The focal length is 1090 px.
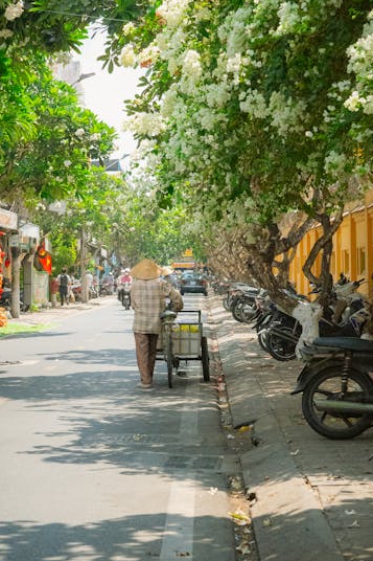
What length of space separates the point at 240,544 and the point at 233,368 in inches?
490

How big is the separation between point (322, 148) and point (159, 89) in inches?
148

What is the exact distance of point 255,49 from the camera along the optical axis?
1135 centimetres

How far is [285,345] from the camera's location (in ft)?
63.7

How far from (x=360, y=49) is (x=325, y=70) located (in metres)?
1.86

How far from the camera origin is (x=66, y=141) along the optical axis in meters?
29.8

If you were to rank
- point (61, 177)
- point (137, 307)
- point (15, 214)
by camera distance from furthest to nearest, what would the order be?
point (15, 214), point (61, 177), point (137, 307)

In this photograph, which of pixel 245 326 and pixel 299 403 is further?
pixel 245 326

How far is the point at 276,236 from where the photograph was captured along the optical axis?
22.4m

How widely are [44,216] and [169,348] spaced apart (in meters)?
35.9

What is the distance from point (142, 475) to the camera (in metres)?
9.05

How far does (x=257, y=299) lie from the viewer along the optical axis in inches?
1088

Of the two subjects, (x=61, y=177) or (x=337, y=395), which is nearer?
(x=337, y=395)

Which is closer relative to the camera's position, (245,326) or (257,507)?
(257,507)

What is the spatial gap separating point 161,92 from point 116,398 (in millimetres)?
4266

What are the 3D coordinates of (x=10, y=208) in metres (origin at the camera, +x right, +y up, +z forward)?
(-6.29, 2.56, 39.13)

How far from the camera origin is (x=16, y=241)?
3770 cm

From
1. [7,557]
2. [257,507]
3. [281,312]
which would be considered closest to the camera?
[7,557]

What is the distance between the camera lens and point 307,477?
8475mm

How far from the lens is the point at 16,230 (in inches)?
1540

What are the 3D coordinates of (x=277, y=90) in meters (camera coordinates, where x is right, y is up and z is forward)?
(0.94, 1.95, 11.25)

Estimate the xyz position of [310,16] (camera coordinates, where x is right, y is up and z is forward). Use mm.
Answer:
(1191, 2527, 10473)

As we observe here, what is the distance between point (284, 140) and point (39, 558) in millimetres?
6924
